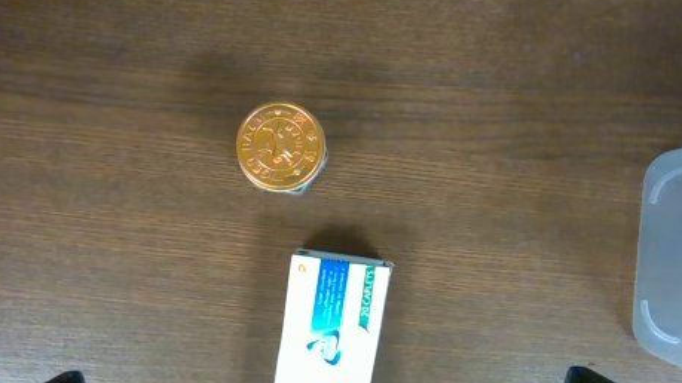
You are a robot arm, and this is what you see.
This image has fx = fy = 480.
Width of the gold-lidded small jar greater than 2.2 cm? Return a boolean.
True
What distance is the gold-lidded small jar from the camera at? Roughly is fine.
Around 21 cm
